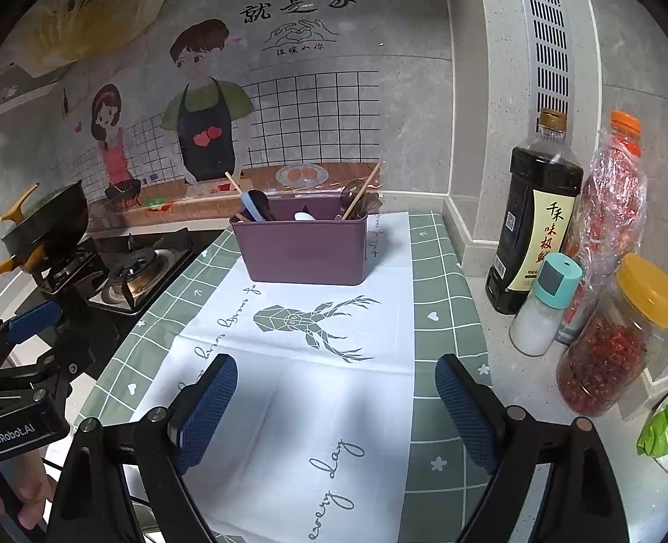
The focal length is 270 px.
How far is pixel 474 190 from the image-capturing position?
36.2 cm

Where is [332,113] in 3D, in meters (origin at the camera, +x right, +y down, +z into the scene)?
(-0.003, -0.313, 0.477)

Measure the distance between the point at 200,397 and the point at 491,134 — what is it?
39.0 centimetres

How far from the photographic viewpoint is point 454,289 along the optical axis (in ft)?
1.124

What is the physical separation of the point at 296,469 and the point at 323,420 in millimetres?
56

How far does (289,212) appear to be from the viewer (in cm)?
41.7

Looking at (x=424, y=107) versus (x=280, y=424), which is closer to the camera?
(x=280, y=424)

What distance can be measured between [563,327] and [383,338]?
0.777 ft

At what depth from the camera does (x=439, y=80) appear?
0.397m

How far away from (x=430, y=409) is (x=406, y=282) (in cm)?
20.1

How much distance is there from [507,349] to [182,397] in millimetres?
331

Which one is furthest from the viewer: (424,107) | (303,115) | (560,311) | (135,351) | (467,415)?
(303,115)

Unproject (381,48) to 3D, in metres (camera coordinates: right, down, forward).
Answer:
(0.087, -0.419, 0.380)

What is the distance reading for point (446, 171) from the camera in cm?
50.3

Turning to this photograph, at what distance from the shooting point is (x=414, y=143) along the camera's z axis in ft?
1.589

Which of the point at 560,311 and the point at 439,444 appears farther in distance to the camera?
the point at 560,311

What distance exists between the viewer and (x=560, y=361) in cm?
23.2

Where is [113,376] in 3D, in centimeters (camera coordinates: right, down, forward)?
(-28.3, 13.1, 24.5)

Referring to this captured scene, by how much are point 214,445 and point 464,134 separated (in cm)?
55.5

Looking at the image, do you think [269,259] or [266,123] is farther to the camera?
[266,123]

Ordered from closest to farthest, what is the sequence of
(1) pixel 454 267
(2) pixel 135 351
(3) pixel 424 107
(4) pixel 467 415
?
1. (4) pixel 467 415
2. (2) pixel 135 351
3. (1) pixel 454 267
4. (3) pixel 424 107

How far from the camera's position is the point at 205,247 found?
51.6cm

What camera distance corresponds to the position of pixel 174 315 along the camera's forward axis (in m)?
0.352
